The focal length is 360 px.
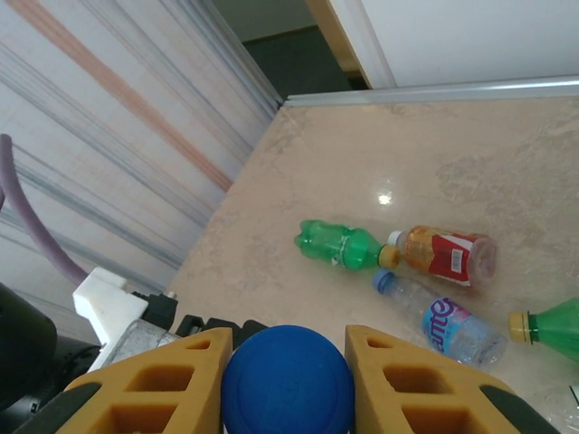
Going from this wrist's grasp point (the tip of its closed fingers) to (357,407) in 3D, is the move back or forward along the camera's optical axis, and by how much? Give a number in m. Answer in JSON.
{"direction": "back", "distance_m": 0.019}

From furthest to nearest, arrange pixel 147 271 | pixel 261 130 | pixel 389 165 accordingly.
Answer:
pixel 261 130 > pixel 147 271 > pixel 389 165

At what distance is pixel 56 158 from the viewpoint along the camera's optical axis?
2.065 ft

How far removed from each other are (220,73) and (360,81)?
0.325 meters

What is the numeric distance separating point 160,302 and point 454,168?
0.498 meters

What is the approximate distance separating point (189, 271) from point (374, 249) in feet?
1.375

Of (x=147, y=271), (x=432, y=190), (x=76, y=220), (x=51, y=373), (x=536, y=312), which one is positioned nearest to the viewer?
(x=51, y=373)

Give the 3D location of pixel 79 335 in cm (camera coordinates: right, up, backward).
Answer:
(-41.8, -24.3, -70.9)

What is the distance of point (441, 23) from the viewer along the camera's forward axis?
1.990 ft

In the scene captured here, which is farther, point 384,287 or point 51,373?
point 384,287

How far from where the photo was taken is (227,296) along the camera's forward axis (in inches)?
25.47

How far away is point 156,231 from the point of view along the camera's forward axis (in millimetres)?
788

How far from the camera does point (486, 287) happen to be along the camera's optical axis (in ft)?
1.387

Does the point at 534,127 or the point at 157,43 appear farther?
the point at 157,43

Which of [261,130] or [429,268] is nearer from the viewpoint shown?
[429,268]

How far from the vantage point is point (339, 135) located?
0.714 metres

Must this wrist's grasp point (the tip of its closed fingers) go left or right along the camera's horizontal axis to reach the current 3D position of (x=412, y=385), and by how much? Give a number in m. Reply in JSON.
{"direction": "right", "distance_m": 0.025}

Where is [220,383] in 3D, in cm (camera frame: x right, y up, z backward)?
(-1.4, -3.6, -7.6)

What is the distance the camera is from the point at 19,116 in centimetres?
58.2

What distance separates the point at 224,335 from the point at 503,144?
0.548m

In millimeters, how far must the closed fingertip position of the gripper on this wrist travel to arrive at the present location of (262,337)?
13

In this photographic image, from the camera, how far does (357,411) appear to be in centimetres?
7.5

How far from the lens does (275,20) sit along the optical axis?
295.7 centimetres

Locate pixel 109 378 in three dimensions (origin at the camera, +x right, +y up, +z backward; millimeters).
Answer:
(-33, -31, -66)

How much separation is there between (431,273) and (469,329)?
9.4 cm

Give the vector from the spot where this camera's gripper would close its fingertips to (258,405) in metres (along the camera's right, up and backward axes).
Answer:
(-0.007, -0.006, 0.021)

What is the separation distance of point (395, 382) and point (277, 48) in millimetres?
3275
